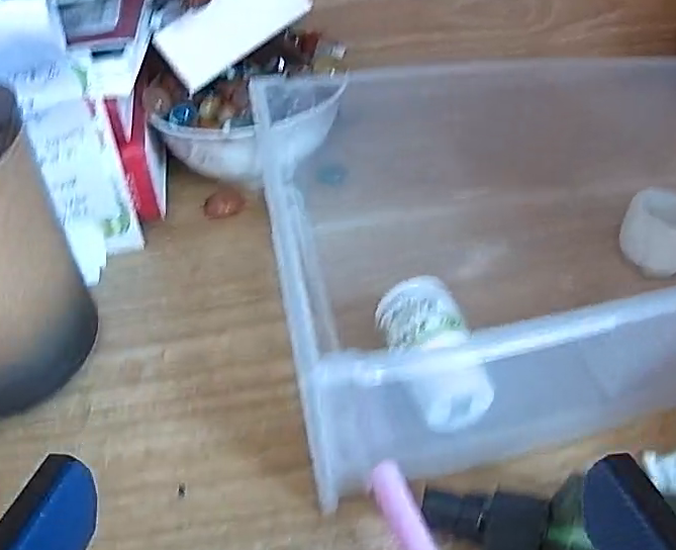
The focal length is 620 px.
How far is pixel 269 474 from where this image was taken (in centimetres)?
20.8

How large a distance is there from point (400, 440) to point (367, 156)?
0.513 feet

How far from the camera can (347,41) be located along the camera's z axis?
0.365m

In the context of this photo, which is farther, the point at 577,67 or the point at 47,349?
the point at 577,67

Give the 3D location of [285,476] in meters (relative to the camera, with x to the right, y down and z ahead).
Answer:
(-0.018, 0.070, 0.207)

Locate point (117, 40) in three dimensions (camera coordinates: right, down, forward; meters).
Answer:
(-0.089, -0.095, 0.228)

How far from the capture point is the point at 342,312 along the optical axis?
0.860 ft

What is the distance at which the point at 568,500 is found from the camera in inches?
6.20

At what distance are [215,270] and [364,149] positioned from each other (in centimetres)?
9.0

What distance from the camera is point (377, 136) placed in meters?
0.285

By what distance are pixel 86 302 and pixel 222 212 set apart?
0.092m

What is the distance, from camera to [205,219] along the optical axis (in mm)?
315

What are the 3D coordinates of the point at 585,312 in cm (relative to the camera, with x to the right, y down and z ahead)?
(6.6, 1.0, 15.6)

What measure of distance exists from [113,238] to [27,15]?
0.132 m

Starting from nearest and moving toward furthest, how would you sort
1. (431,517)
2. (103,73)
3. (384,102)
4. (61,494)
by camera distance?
(61,494) < (431,517) < (103,73) < (384,102)

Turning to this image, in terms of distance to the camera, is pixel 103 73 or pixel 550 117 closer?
pixel 103 73

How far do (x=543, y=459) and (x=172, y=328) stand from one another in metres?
0.162

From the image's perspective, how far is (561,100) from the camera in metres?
0.285

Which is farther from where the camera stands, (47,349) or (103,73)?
(103,73)

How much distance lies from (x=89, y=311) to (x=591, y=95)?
25.9 cm

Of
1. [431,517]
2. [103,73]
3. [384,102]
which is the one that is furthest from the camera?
[384,102]

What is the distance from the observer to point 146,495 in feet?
0.664

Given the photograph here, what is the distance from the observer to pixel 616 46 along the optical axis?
404 mm
